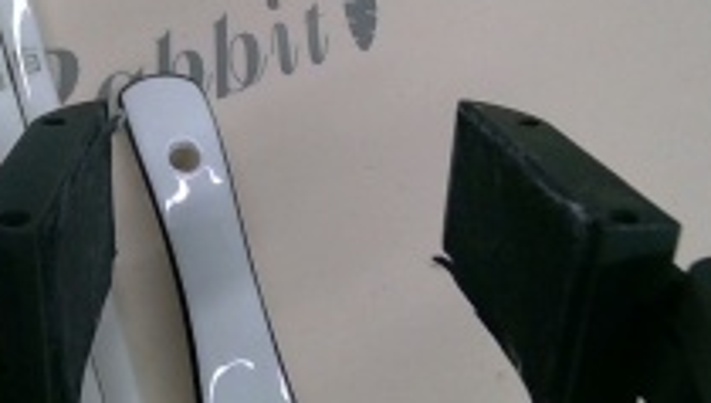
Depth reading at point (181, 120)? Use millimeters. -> 142 mm
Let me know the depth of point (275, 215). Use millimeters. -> 150 mm
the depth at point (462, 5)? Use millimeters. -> 181 mm
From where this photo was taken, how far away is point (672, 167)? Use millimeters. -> 201 mm
